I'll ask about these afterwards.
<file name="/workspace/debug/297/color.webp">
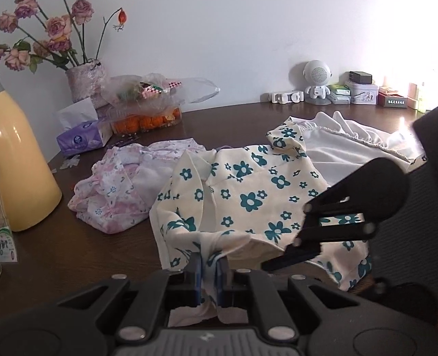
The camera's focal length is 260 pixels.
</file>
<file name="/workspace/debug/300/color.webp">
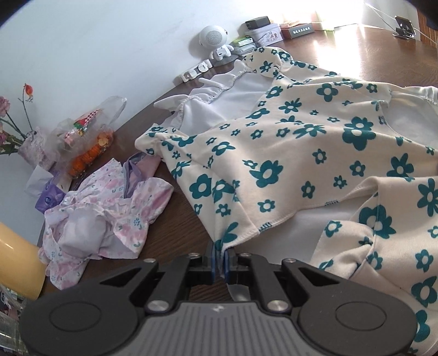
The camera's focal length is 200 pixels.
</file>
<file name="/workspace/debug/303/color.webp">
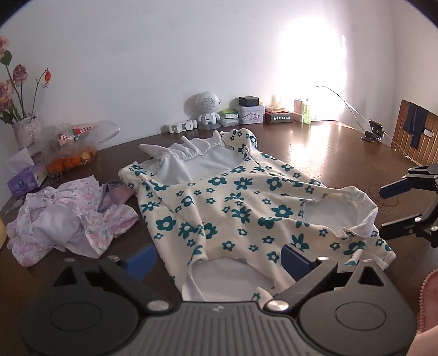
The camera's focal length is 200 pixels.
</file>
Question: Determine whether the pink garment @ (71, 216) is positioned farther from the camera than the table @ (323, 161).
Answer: no

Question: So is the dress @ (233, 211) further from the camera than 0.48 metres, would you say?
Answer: no

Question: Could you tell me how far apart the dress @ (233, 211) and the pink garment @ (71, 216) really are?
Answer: It comes to 0.266 metres.

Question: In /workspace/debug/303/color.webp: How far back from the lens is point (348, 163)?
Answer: Close to 0.419 metres.

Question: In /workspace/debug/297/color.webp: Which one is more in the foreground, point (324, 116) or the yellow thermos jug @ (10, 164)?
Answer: The yellow thermos jug @ (10, 164) sits closer.

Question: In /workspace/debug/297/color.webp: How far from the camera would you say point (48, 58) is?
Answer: 0.567 metres or so.

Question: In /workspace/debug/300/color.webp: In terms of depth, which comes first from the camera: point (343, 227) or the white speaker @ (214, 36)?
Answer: It's point (343, 227).

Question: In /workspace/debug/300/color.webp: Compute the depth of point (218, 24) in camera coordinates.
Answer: It's roughly 0.460 metres from the lens.

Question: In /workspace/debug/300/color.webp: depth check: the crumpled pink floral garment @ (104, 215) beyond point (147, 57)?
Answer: no

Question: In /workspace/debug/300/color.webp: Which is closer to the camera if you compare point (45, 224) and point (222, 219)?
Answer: Point (222, 219), it seems.

